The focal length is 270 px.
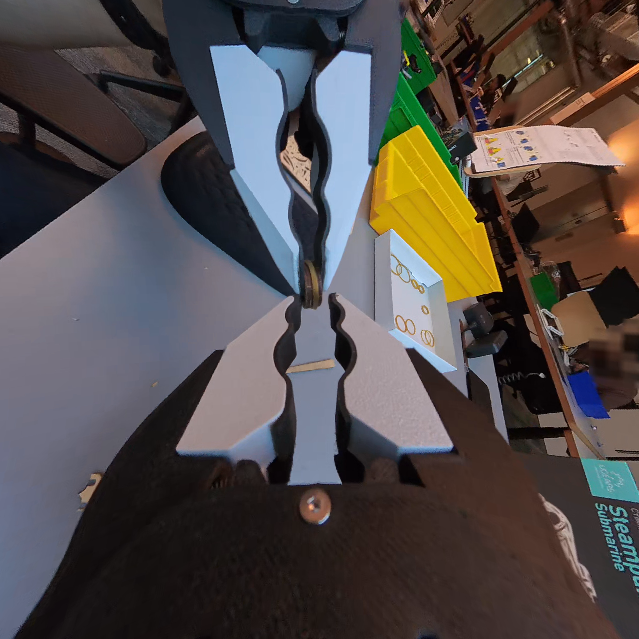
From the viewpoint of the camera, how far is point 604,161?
0.87 m

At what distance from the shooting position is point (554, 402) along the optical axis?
1.58 m

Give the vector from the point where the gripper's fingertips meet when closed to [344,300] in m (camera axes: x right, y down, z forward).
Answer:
(0.013, 0.004, -0.029)

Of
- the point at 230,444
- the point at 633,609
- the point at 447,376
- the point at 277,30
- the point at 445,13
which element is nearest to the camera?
the point at 230,444

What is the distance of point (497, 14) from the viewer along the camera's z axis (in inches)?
172.78

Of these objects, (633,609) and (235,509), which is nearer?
(235,509)

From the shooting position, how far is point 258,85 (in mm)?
105

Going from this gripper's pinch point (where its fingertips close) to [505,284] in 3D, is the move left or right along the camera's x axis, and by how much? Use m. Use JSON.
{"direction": "right", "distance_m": 1.455}

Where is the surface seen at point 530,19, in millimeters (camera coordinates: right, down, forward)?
(3460, -4929, 4400)

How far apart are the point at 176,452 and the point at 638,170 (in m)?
8.24

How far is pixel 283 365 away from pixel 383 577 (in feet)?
0.22

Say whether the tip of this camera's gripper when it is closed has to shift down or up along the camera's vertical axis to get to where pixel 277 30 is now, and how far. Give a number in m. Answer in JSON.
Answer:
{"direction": "up", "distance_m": 0.103}

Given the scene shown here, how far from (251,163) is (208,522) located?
0.395ft

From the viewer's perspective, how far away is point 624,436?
317.4cm

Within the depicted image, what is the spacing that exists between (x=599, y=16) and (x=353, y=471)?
8325 mm

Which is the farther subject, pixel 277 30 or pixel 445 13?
pixel 445 13

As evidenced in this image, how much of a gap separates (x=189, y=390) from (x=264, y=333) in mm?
33

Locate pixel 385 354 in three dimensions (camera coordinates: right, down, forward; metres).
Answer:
(0.023, 0.012, 0.092)

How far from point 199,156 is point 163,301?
134 mm

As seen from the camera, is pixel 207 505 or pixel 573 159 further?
pixel 573 159

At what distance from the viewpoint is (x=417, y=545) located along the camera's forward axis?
0.04 metres

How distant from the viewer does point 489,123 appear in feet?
11.46

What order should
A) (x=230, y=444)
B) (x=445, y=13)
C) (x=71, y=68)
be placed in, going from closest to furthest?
(x=230, y=444) → (x=71, y=68) → (x=445, y=13)

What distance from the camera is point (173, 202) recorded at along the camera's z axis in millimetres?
218

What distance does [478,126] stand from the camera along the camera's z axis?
136.09 inches

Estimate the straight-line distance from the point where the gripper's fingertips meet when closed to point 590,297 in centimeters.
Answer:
232.4

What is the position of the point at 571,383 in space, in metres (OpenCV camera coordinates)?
(1.543, 0.393, 1.643)
